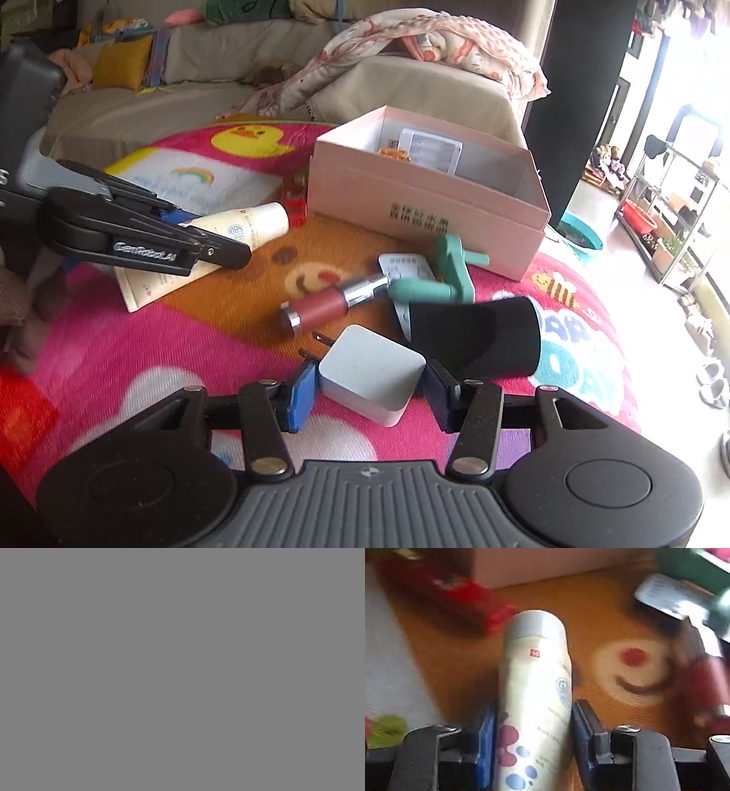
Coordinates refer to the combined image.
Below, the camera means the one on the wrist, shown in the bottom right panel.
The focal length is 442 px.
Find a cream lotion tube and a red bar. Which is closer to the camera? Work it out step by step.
Cream lotion tube: at (534, 687), depth ≈ 13.4 cm
Red bar: at (443, 590), depth ≈ 21.7 cm
Depths: 13.4 < 21.7
Closer to the camera: cream lotion tube
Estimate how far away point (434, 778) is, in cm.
7.8
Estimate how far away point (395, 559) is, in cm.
24.0
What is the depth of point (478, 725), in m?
0.11
